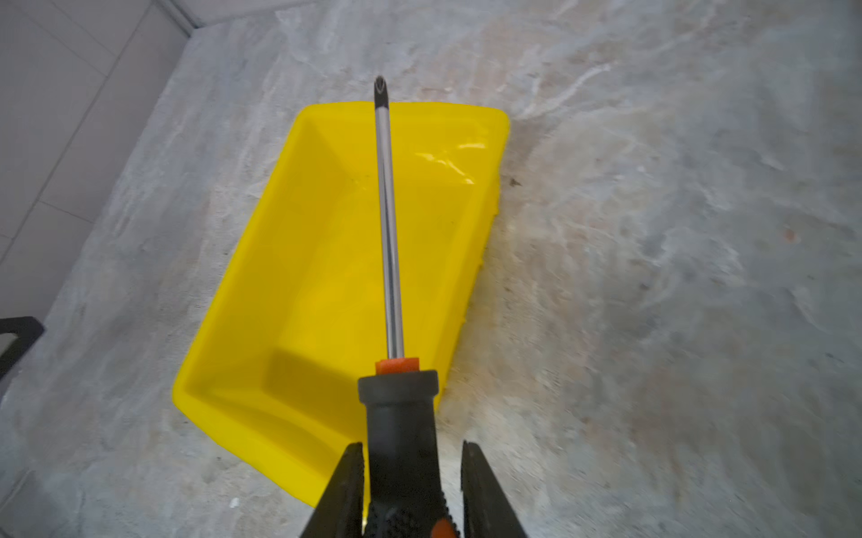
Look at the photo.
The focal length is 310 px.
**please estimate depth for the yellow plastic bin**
27.6cm.

